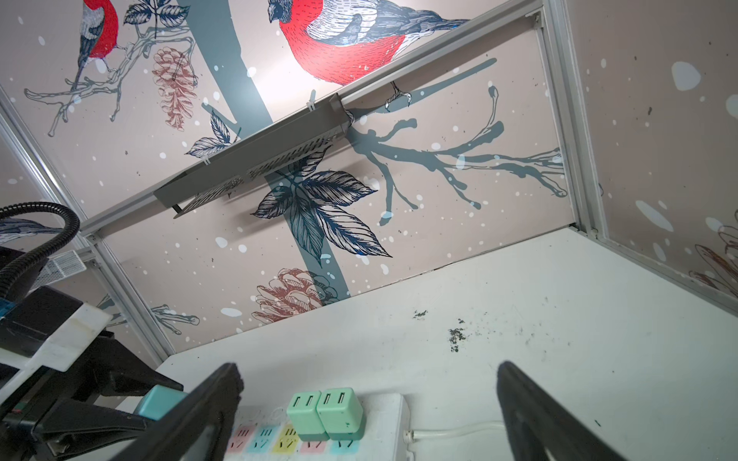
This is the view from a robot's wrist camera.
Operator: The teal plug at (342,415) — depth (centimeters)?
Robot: Maybe 27.1 centimeters.
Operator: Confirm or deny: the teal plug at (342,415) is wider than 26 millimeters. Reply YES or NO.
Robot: YES.
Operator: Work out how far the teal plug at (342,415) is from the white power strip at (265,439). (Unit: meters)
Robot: Estimated: 0.141 meters.
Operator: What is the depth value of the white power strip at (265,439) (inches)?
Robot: The depth is 13.1 inches.
